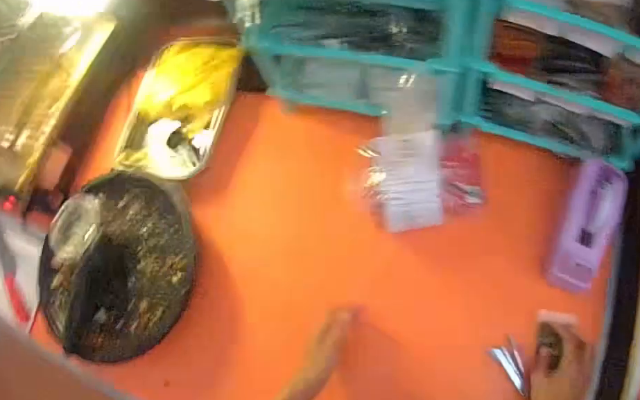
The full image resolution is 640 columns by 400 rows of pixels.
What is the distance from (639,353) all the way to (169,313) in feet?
2.285

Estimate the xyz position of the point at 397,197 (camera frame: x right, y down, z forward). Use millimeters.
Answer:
(107, -4, 582)

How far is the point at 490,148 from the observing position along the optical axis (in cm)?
63.6

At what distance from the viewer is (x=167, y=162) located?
2.396 ft

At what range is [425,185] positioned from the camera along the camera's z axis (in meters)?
0.577

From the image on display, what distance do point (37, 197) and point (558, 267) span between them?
91.3cm

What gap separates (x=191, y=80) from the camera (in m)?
0.794

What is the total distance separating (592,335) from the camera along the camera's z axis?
1.707 ft

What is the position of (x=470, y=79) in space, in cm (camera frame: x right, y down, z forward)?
(20.0, -16.7, 53.4)

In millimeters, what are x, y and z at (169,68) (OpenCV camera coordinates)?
(-309, -280, 820)

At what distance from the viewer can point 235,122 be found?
849 mm

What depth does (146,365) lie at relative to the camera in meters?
0.614

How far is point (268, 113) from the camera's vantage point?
0.846 metres

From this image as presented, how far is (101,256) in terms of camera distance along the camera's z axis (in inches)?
25.95
